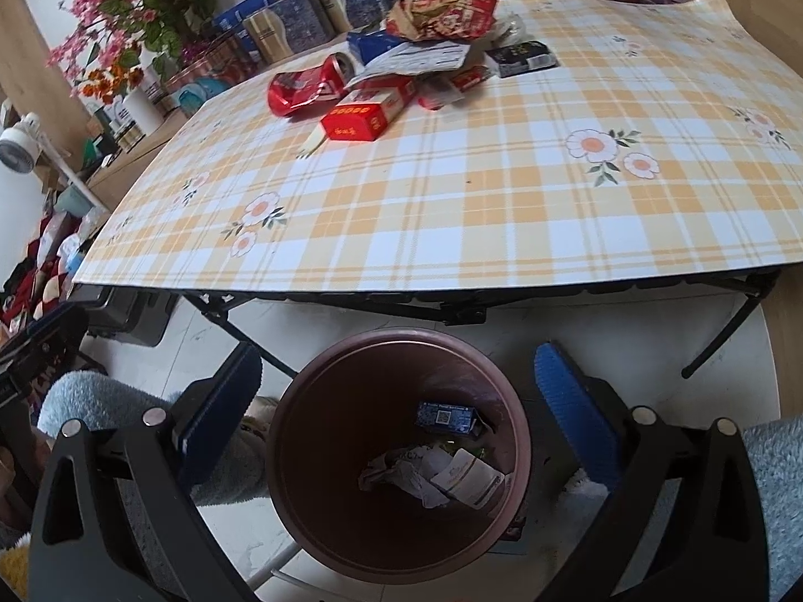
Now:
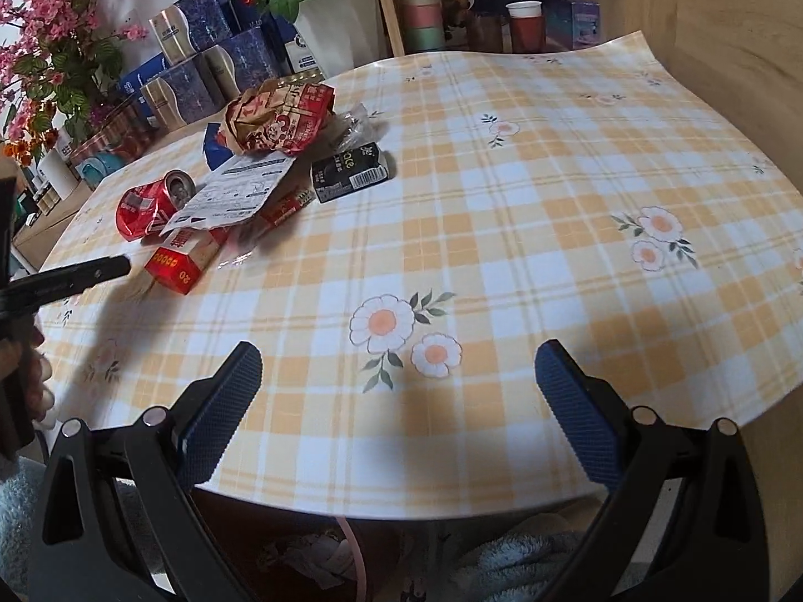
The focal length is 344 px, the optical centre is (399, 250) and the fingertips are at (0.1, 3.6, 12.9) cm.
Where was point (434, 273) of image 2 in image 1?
[619, 119]
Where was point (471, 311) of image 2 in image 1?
[655, 142]
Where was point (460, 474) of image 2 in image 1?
[687, 242]
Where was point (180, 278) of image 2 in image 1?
[370, 124]
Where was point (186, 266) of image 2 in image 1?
[379, 113]
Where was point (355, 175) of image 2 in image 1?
[531, 57]
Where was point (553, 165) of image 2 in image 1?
[679, 71]
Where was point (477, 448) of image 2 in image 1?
[692, 224]
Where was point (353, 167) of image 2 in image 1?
[527, 53]
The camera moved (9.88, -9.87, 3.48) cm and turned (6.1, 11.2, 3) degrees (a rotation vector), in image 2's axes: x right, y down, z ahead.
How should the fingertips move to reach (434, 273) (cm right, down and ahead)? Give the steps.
Match in image 1: (619, 119)
Lens distortion: too large to triangulate
Estimated depth ≈ 21.5 cm
Right of the camera = (x - centre x) · depth / focal length = (434 - 399) · 21.5 / 344 = 2.2 cm
Down from the camera = (y - centre y) · depth / focal length = (273 - 250) · 21.5 / 344 = 1.4 cm
From the fingertips = (right, down, depth) - fingertips = (2.2, 1.4, 21.5) - (0.1, 3.6, 12.9) = (2.1, -2.2, 8.6) cm
Between the fingers? no
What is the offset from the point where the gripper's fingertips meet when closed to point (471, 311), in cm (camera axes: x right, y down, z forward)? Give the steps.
Match in image 1: (655, 142)
Lens distortion: too large to triangulate
Estimated depth ≈ 19.1 cm
Right of the camera ≈ 4.1 cm
Down from the camera ≈ 3.5 cm
From the fingertips = (right, down, depth) - fingertips = (4.1, 3.5, 19.1) - (0.1, 3.6, 12.9) = (4.0, -0.1, 6.2) cm
Between the fingers? no
